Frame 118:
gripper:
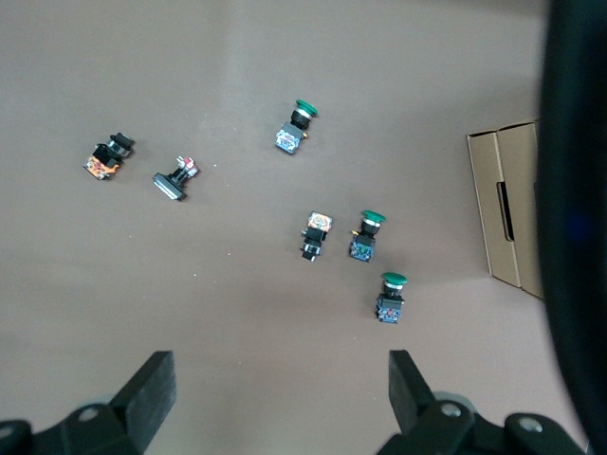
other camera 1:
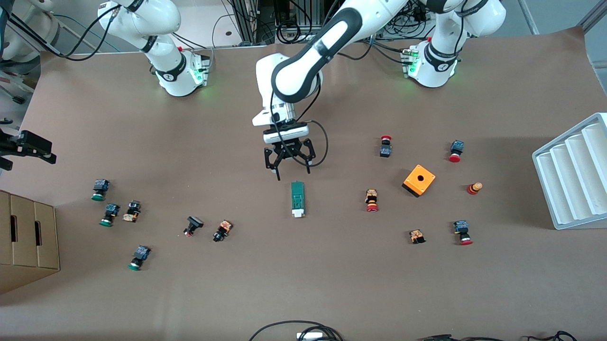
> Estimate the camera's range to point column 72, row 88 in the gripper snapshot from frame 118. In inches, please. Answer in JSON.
{"result_in": 22.4}
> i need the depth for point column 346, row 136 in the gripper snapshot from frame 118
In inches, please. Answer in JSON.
{"result_in": 23.3}
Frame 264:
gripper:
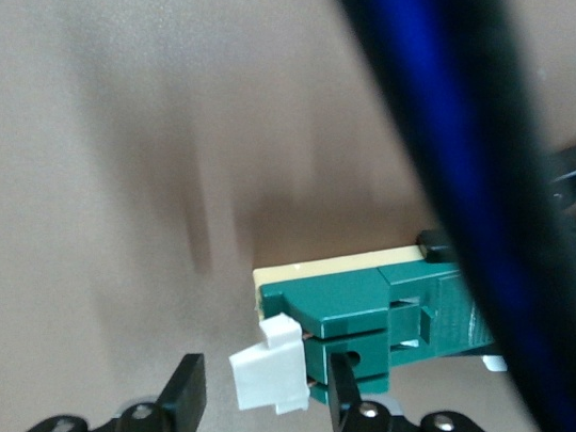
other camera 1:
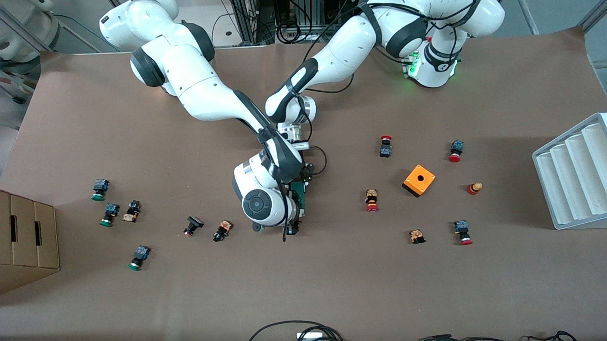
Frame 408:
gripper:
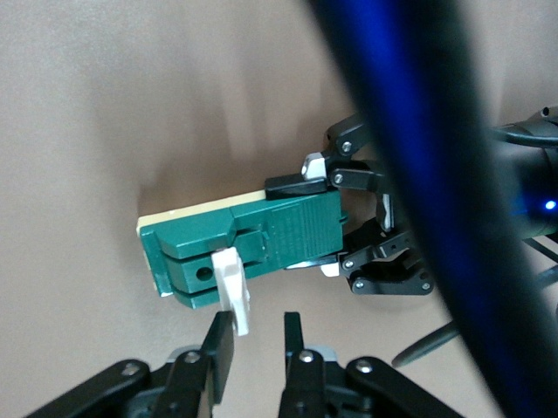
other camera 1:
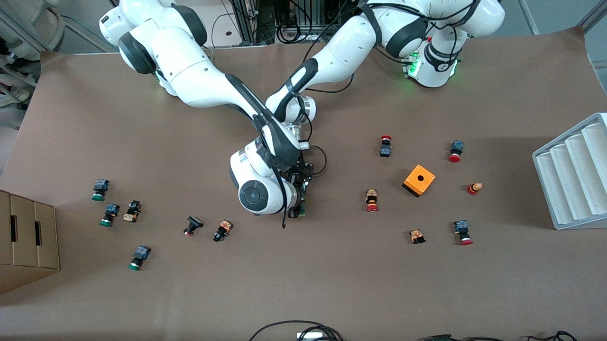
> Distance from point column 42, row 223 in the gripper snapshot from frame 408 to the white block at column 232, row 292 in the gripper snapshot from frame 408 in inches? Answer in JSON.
{"result_in": 4.6}
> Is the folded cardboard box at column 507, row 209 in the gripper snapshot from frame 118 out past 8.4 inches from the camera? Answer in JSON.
{"result": true}
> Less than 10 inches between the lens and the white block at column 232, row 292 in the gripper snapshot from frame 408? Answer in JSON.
{"result": true}
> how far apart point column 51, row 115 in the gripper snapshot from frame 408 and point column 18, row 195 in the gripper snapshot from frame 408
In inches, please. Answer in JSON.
{"result_in": 1.9}
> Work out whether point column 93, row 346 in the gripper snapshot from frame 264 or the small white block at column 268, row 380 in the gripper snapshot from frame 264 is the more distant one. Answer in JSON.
{"result": "point column 93, row 346 in the gripper snapshot from frame 264"}
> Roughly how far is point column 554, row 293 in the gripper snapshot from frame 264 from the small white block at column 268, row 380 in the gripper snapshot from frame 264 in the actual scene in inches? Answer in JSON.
{"result_in": 4.9}
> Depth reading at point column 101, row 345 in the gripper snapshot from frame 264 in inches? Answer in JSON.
{"result_in": 7.3}
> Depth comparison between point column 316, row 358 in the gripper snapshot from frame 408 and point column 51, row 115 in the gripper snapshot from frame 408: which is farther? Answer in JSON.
{"result": "point column 51, row 115 in the gripper snapshot from frame 408"}
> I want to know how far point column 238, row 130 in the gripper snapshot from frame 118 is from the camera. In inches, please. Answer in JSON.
{"result_in": 23.1}
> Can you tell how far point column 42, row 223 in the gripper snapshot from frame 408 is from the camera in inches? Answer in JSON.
{"result_in": 7.4}
